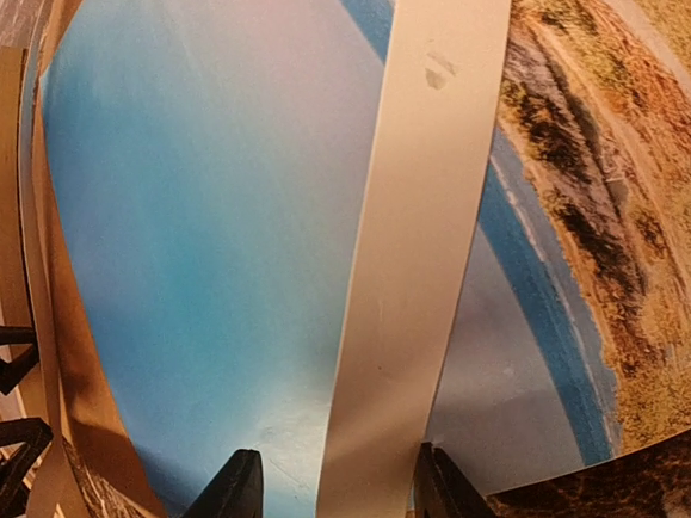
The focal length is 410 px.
need distance the spot at pixel [420, 414] to the spot at pixel [634, 306]
(Unit: cm) Answer: 5.7
How far away from the viewer does the spot at pixel [486, 125] sit? (Unit: cm) Answer: 8.3
What depth would a depth sensor at the camera report for the spot at pixel [420, 414]? (Unit: cm) Answer: 9.7
Distance of the spot at pixel [244, 295] relative to the spot at pixel [61, 314]? (Unit: cm) Answer: 17.6
how far the spot at pixel [623, 369] from the spot at pixel [486, 125]
(Unit: cm) Answer: 6.1
What depth would a depth sensor at the camera report for the spot at pixel [623, 369]? (Unit: cm) Answer: 7.2
Tell me whether the spot at pixel [244, 295] is closer to the camera than the spot at pixel [634, 306]. Write 1 for yes and 0 for no. Answer: 0
For this image, determine the depth of the spot at pixel [405, 457]. (Unit: cm) Answer: 10.0
